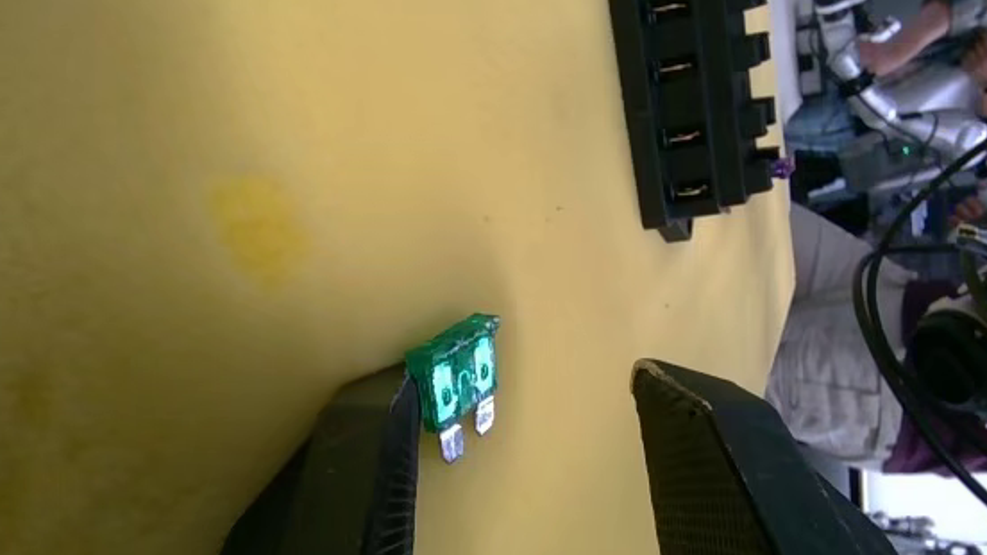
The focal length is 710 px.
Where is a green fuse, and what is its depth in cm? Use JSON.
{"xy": [453, 366], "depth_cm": 9.4}
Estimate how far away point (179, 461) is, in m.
0.069
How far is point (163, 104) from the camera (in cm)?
6.7
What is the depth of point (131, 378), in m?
0.065
